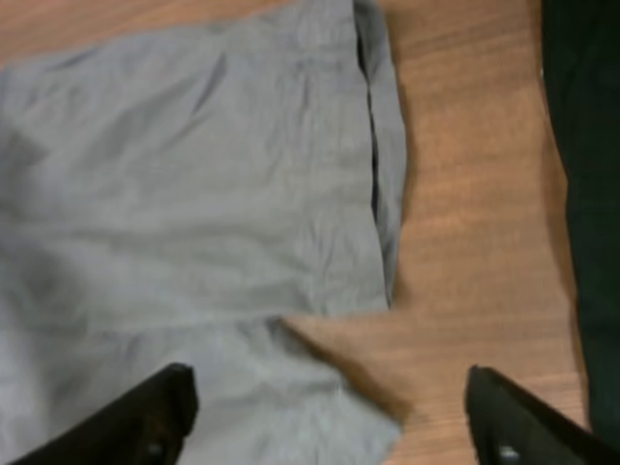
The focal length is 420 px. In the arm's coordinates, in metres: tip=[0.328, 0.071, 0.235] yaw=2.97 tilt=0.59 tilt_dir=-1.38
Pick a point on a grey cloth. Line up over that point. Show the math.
Grey cloth: at (160, 175)
Where the gripper would land: (404, 312)
Gap right in the image ≈ -0.231 m
Gap up in the image ≈ 0.126 m
Image right, in the arm's axes = (cos(yaw), sin(yaw)) = (cos(2.97), sin(2.97)) = (-0.985, 0.171)
Image up, in the arm's axes = (-sin(yaw), cos(yaw)) = (-0.171, -0.985)
Move = gap right · image right + gap up · image up = -0.231 · (-0.985, 0.171) + 0.126 · (-0.171, -0.985) = (0.206, -0.164) m
Goal = tip + move = (0.328, 0.071) + (0.206, -0.164) = (0.534, -0.093) m
Length of the move = √(0.206² + (-0.164)²) = 0.263 m
Already lined up (within 0.02 m)? 0.263 ≥ 0.02, so no
